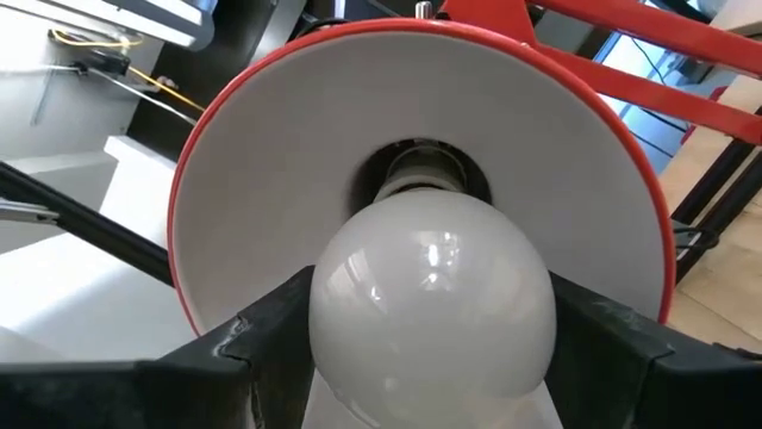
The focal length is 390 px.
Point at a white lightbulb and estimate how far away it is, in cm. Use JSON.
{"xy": [431, 292], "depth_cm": 7.5}
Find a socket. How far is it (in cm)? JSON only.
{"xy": [419, 179], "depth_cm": 11.1}
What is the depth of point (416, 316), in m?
0.074
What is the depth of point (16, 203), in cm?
52.9
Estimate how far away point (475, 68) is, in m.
0.093
